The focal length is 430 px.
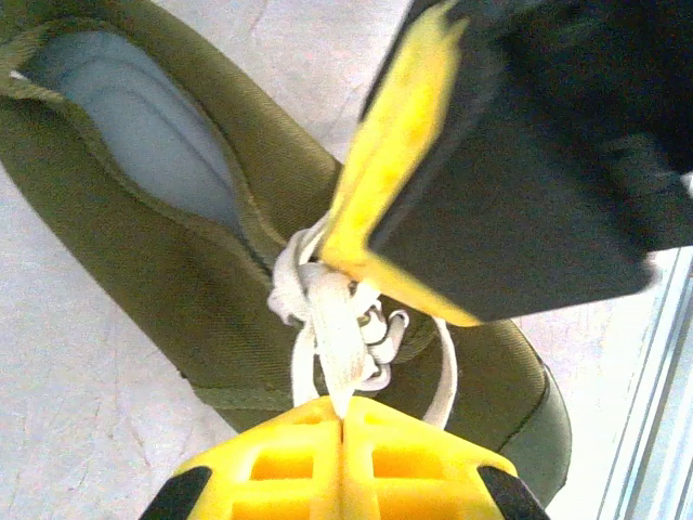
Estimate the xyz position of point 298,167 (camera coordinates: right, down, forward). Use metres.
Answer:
(-0.013, -0.030, 0.136)

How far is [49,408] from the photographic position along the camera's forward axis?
0.549ft

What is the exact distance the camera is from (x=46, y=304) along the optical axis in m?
0.17

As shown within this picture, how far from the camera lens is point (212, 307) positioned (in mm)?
139

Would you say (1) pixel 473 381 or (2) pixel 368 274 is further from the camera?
(1) pixel 473 381

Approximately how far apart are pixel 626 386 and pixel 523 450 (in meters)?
0.09

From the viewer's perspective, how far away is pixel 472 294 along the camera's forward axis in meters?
0.08

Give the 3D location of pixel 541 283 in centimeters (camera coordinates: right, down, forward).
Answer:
(3.6, 0.4, 7.6)

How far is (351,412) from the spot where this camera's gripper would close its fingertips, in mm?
13

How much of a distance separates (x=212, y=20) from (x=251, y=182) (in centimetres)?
9.3

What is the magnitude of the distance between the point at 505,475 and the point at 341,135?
155 millimetres

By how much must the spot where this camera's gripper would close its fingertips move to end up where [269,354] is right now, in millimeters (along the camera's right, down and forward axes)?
(-24, -5, 46)

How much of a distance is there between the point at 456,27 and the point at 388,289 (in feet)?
0.15

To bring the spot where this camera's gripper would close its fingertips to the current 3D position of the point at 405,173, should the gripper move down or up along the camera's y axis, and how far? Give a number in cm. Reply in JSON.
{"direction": "up", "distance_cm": 4.9}

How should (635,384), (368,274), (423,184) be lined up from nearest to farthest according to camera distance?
(423,184) → (368,274) → (635,384)

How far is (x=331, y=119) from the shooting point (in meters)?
0.19

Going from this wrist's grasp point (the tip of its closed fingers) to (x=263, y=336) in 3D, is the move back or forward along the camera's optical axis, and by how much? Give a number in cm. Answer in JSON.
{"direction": "forward", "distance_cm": 4.6}

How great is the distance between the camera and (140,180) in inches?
6.03

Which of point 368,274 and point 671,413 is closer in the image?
point 368,274

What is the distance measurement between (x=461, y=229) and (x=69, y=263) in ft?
0.54

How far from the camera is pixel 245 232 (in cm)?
13.3

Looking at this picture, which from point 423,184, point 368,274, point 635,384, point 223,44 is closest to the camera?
point 423,184

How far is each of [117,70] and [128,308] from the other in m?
0.08

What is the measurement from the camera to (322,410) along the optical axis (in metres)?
0.08

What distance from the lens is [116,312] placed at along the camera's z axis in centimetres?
17.2

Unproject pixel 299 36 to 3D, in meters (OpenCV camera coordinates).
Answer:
(-0.018, -0.098, 0.185)

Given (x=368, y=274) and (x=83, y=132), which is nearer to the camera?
(x=368, y=274)
